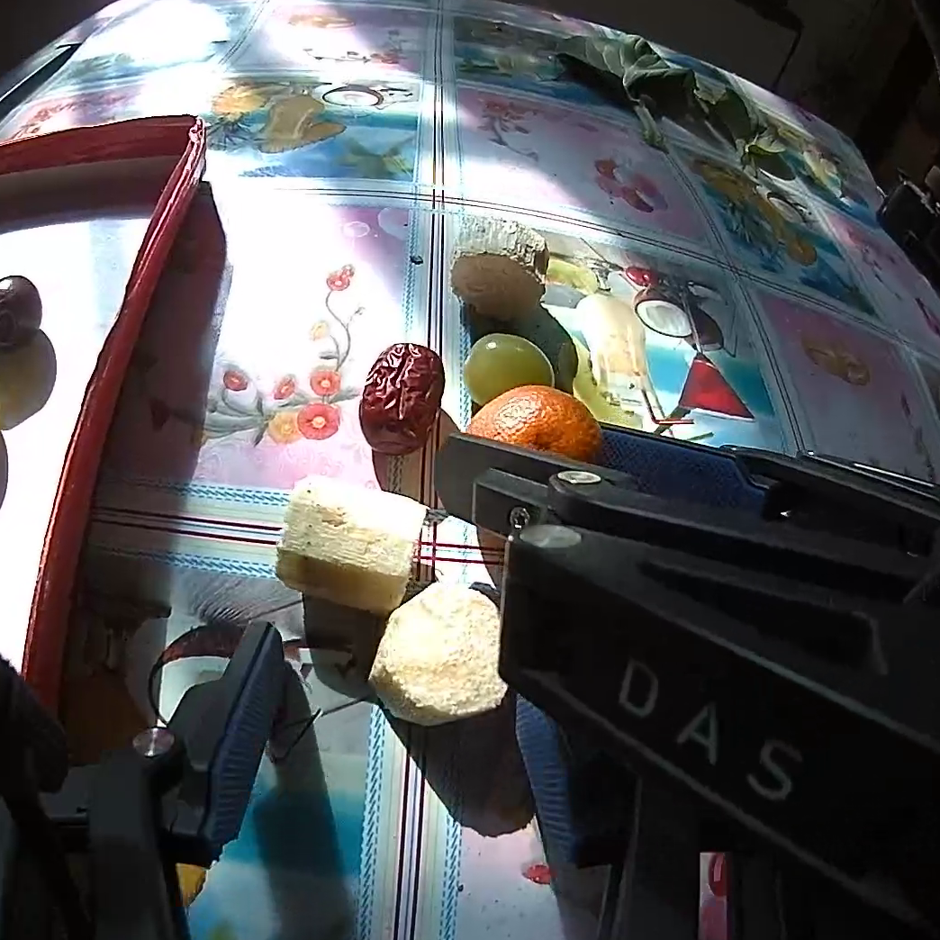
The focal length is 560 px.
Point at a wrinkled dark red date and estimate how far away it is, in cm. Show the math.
Pixel: (401, 398)
Opposite edges: (387, 453), (415, 344)
Span in pixels = √((415 - 387)² + (453 - 344)²) = 113 px
True span ≈ 3.0 cm
Depth = focal length · true span / span in pixels = 560 · 3.0 / 113 = 14.9 cm
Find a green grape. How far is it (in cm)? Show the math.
Pixel: (501, 361)
Opposite edges: (462, 376), (544, 354)
Span in pixels = √((544 - 462)² + (376 - 354)²) = 85 px
True span ≈ 2.4 cm
Depth = focal length · true span / span in pixels = 560 · 2.4 / 85 = 15.8 cm
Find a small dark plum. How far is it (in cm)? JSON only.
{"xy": [5, 312], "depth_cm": 13.8}
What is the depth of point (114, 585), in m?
0.126
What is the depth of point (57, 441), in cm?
13.9
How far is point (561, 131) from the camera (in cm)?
25.2
